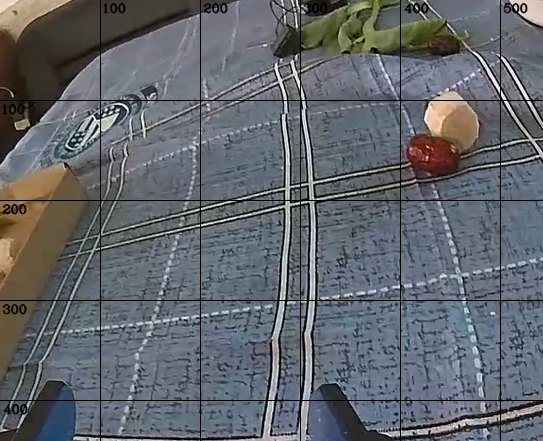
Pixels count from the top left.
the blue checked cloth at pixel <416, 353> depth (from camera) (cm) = 16.7
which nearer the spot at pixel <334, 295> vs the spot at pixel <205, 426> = spot at pixel <205, 426>
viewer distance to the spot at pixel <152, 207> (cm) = 31.1
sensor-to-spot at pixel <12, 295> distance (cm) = 24.5
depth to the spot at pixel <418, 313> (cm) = 18.0
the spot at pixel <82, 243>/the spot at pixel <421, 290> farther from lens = spot at pixel <82, 243>
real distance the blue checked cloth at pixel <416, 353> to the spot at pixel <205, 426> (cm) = 9.1
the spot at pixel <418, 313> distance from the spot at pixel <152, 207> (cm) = 20.1
